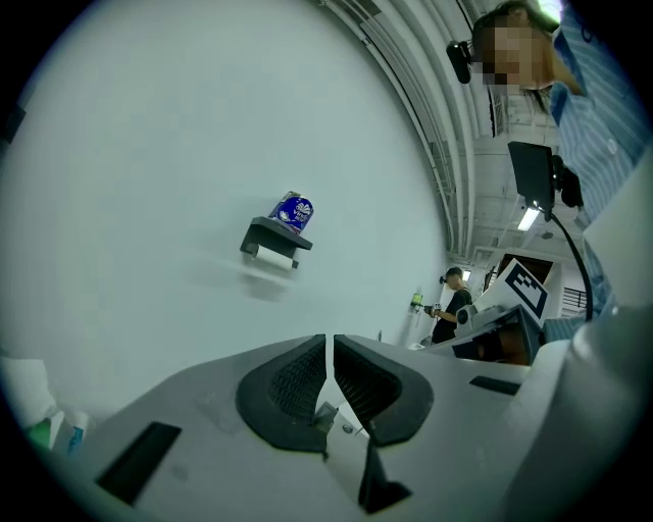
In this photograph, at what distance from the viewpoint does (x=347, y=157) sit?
60.2 centimetres

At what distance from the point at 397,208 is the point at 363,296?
0.638 m

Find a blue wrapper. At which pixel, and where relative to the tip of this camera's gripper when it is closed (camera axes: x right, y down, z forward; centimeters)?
(294, 213), offset (-9.8, -17.7, 27.7)

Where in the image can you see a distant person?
(449, 307)

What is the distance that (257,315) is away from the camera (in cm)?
45.4

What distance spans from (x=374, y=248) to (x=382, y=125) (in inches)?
30.80

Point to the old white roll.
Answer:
[273,260]

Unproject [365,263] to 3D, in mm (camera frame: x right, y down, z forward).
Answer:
(197, 15, 810)

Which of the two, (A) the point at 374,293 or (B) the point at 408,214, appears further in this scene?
(B) the point at 408,214

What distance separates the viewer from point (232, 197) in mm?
354

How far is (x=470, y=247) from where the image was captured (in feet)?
8.357

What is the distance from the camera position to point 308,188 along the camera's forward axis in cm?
50.6

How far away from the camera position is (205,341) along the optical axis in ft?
1.136

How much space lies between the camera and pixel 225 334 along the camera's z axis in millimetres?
389

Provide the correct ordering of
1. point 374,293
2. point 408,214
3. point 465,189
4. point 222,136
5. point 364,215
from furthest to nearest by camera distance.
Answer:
point 465,189 → point 408,214 → point 374,293 → point 364,215 → point 222,136

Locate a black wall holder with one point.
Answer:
(273, 238)

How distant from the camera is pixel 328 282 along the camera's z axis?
2.106 feet

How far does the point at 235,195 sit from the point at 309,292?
41.4cm

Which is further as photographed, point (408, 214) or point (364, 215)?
point (408, 214)

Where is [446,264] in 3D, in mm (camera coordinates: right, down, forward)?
(3026, 98, 3414)

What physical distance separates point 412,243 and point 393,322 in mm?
742
